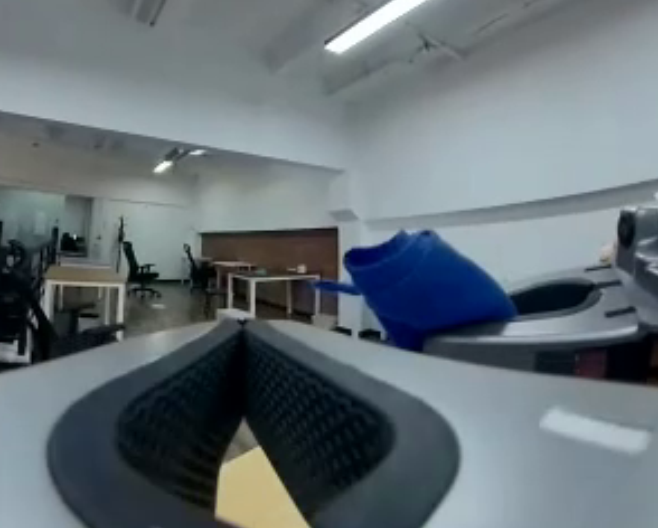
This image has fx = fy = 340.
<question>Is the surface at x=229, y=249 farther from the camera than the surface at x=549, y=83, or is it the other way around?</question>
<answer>surface at x=229, y=249</answer>
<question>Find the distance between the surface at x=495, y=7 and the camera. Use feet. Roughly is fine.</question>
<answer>9</answer>
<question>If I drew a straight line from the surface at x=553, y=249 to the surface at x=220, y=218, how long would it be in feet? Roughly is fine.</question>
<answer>18</answer>
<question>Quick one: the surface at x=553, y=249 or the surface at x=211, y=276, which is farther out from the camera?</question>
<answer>surface at x=211, y=276</answer>
